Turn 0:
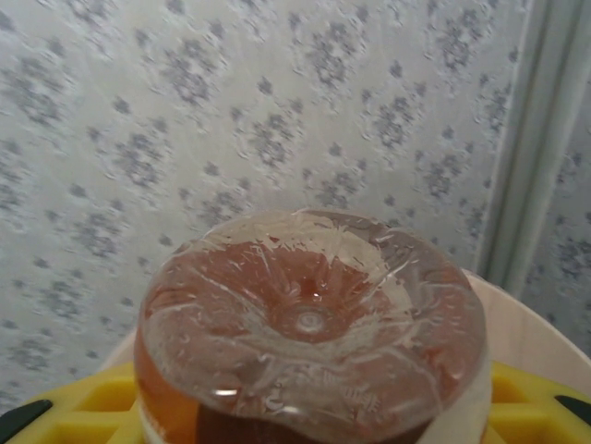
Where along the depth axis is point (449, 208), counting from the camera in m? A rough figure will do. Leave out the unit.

0.40

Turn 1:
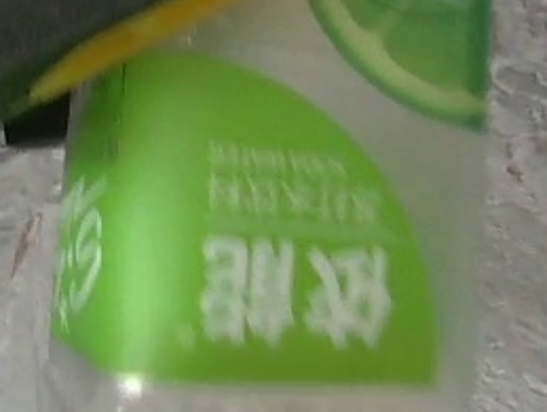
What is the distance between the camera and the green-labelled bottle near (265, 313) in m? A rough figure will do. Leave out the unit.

0.10

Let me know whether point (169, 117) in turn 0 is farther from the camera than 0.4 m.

nope

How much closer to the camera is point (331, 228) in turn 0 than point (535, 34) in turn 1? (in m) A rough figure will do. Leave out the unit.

0.37

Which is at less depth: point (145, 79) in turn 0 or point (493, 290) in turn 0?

point (493, 290) in turn 0

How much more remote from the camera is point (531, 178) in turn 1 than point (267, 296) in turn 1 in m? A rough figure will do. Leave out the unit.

0.30

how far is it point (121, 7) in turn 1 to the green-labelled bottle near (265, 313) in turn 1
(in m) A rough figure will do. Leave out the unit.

0.04

